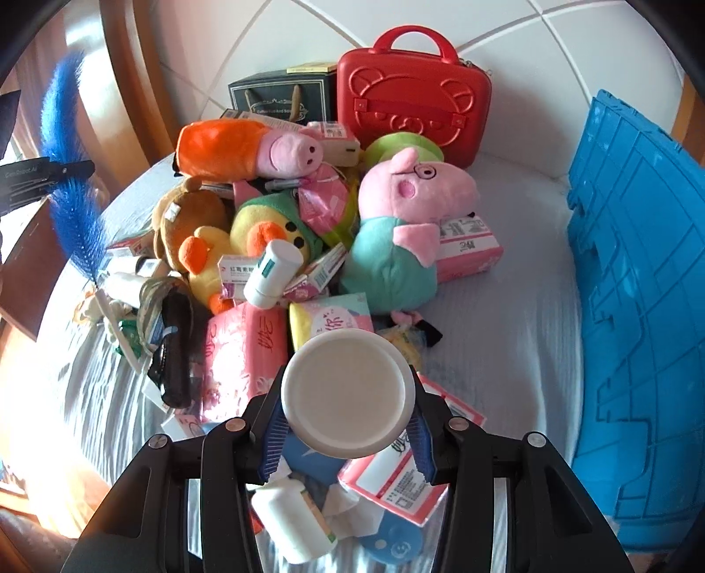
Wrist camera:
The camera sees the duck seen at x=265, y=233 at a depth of 26.0 centimeters.
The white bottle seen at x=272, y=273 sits 21.8 centimeters from the camera.
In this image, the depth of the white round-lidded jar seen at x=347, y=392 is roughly 8.6 centimeters.
